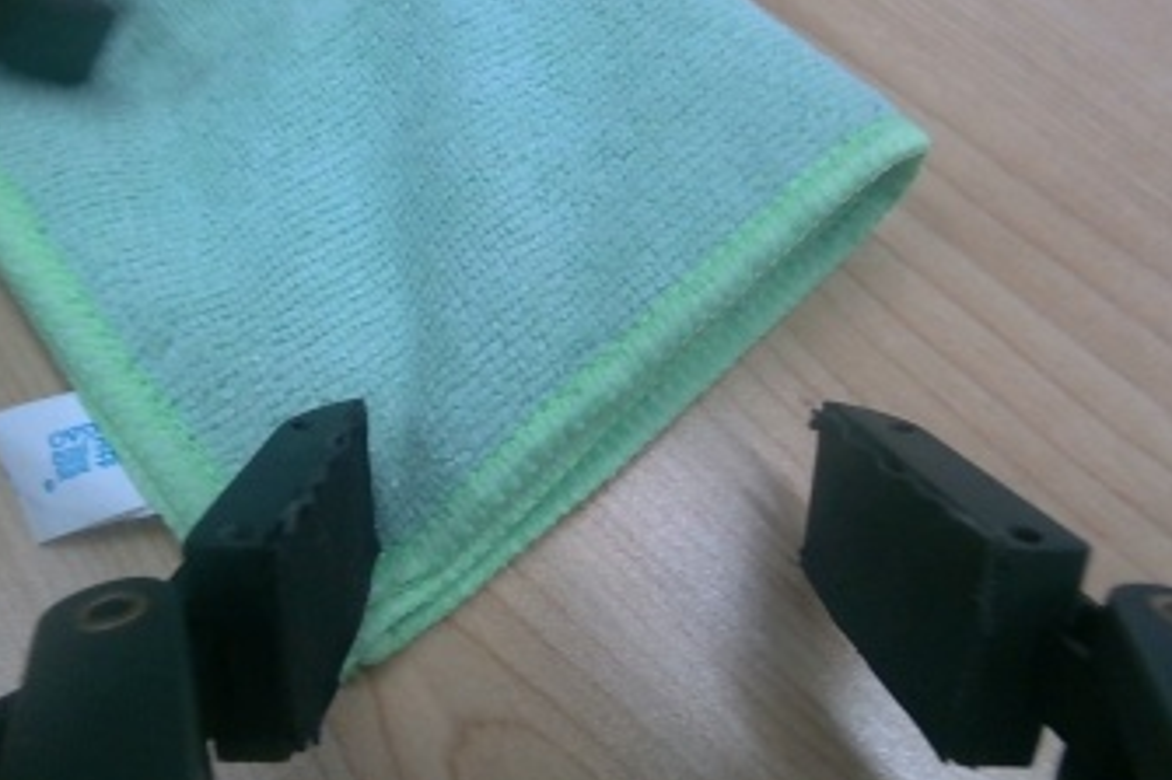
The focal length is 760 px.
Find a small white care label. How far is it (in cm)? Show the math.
Position in the image: (61, 466)
Endpoints: (38, 404), (93, 525)
Size in the image = sqrt((93 - 38)^2 + (525 - 404)^2) = 133 px
Real size: about 1.7 cm
Distance from the camera = focal length * real size / size in the image = 760 * 1.7 / 133 = 9.7 cm
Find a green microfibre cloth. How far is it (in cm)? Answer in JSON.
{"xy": [470, 211], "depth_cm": 10.0}
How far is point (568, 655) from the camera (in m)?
0.105
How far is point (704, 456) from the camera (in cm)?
11.6
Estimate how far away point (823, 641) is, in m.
0.104
